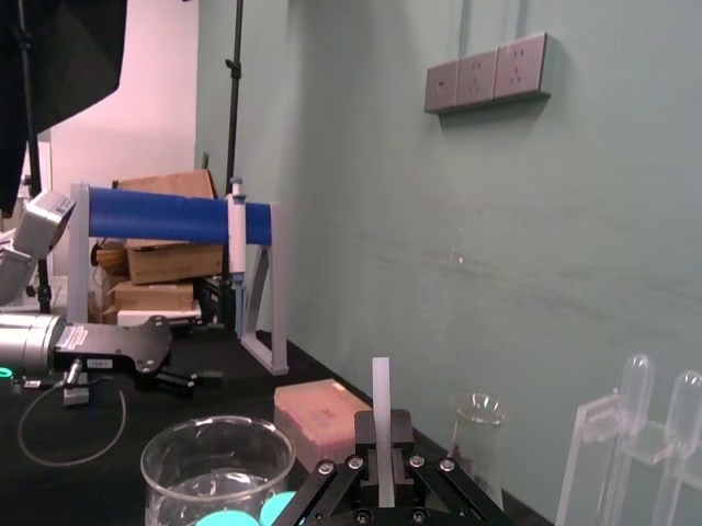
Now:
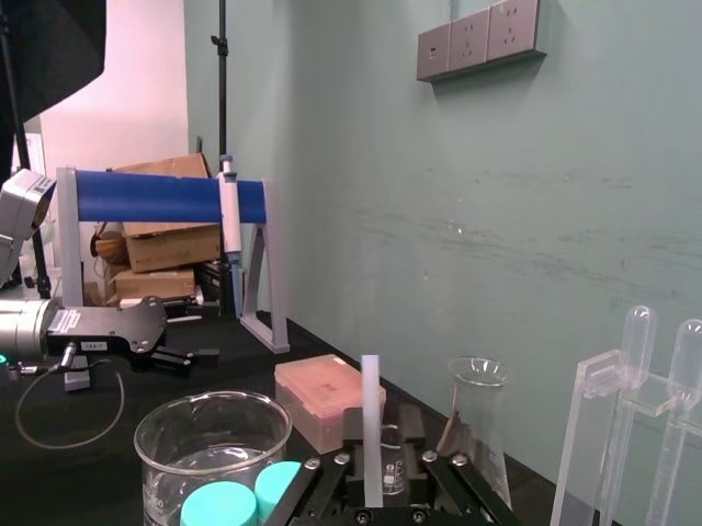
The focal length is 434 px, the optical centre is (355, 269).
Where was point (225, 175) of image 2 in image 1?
[234, 197]
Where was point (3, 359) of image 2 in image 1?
[9, 373]
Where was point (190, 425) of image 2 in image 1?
[194, 448]
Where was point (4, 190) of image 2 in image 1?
[28, 209]
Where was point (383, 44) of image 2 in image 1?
[392, 75]
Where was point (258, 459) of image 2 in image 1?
[260, 489]
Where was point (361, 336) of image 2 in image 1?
[359, 361]
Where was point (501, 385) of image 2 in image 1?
[501, 423]
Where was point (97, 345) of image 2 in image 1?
[102, 363]
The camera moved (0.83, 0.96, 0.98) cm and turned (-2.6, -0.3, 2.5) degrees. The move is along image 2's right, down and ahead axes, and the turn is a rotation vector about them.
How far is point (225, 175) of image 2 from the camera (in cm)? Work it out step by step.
In image 1: (234, 197)
Lens distortion: small
Corrected for the turn = (234, 197) rotated by (2.6, 0.3, -2.5) degrees = (232, 182)
Shift in x = 232 - 225 = 7 px, too small to triangulate
Estimated depth ~ 63.3 cm
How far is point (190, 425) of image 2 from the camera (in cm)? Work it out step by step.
In image 1: (194, 448)
Lens distortion: small
Corrected for the turn = (194, 448) rotated by (2.6, 0.3, -2.5) degrees = (207, 432)
Shift in x = 207 - 190 = 17 px
Pixels from centre = 207 - 355 = -148 px
Depth = (focal length * move right - pixels from centre * move ahead) / shift = (434 * 0.83 - (-148) * 0.98) / 17 = (360.22 - (-145.04)) / 17 = 505.26 / 17 = 29.7 cm
